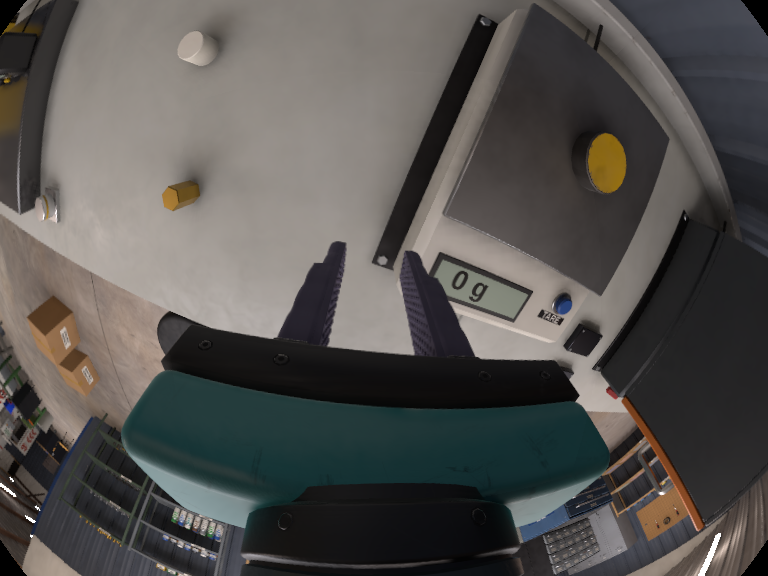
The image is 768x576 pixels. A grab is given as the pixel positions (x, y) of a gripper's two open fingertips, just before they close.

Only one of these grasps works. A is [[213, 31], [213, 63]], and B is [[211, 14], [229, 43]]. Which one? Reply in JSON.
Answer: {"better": "A", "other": "slips"}

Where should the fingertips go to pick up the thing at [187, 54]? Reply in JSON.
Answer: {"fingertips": [[190, 71], [217, 31]]}

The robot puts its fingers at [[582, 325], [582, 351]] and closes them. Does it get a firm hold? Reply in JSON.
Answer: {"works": false, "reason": "too_narrow"}

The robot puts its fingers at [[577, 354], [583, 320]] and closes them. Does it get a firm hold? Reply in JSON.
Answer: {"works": true}

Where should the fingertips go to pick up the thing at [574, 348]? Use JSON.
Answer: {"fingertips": [[570, 355], [594, 321]]}

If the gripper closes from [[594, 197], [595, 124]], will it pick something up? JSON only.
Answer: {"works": true}

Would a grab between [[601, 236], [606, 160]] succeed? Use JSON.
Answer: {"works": false, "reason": "finger_hits_object"}

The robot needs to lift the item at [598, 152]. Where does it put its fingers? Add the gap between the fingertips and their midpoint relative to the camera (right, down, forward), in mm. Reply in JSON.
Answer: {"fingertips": [[592, 201], [594, 120]], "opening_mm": 85, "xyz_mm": [212, -128, 201]}

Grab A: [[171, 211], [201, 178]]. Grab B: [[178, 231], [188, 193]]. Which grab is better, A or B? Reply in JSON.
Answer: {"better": "A", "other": "finger_hits_object"}

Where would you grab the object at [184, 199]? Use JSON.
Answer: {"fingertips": [[181, 174], [189, 212]]}

